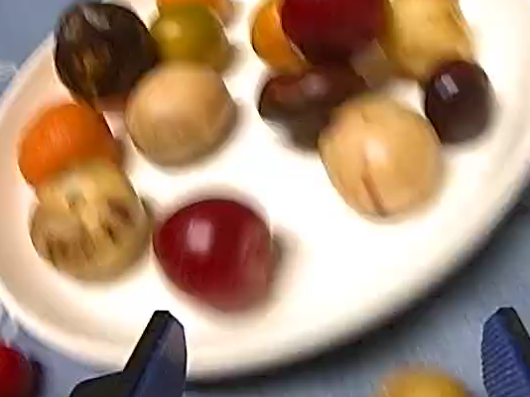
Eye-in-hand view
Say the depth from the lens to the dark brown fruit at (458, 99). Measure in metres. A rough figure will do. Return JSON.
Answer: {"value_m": 0.21}
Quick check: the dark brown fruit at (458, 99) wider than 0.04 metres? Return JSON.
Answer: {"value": false}
